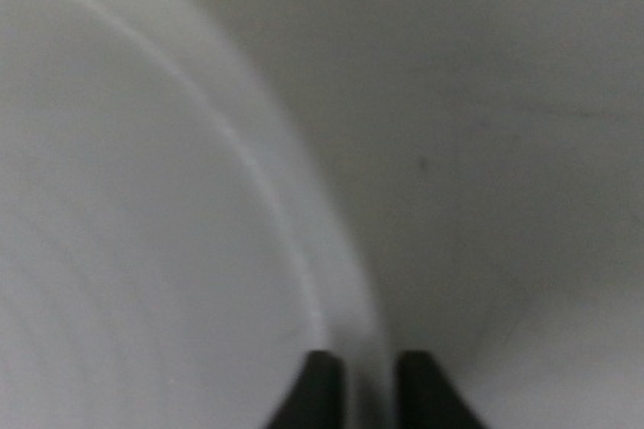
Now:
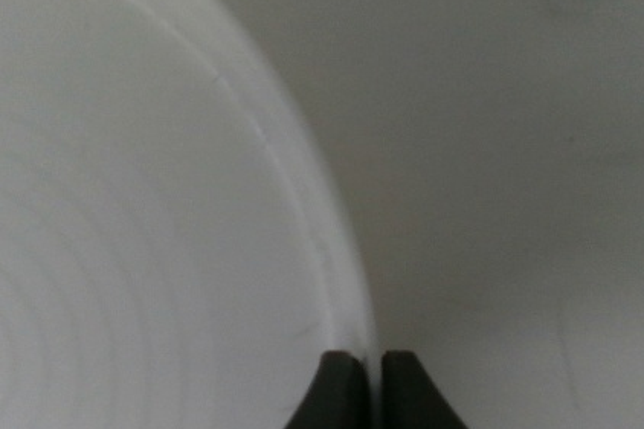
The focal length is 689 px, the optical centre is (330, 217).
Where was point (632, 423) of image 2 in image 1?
out of view
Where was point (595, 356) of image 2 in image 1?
out of view
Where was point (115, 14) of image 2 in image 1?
out of view
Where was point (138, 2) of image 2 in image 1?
out of view
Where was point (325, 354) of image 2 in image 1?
on the gripper
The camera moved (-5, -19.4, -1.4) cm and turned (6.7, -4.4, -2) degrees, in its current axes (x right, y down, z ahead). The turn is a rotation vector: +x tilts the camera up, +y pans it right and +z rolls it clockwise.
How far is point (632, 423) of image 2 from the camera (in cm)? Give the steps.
Match in image 1: out of view, so can't triangulate
Depth ≈ 13.9 cm
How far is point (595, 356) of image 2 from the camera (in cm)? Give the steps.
Match in image 1: out of view, so can't triangulate
Depth ≈ 13.9 cm
